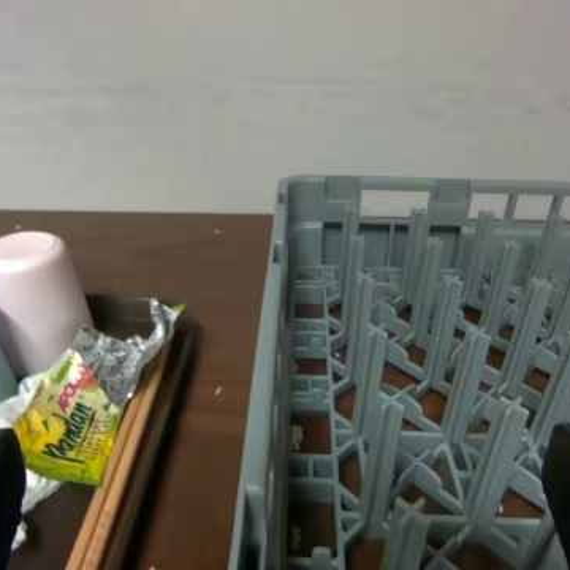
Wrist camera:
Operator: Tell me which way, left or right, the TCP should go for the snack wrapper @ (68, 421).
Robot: left
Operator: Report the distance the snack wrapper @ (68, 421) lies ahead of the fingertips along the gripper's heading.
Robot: 0.165 m
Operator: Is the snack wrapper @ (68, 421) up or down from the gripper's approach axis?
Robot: down
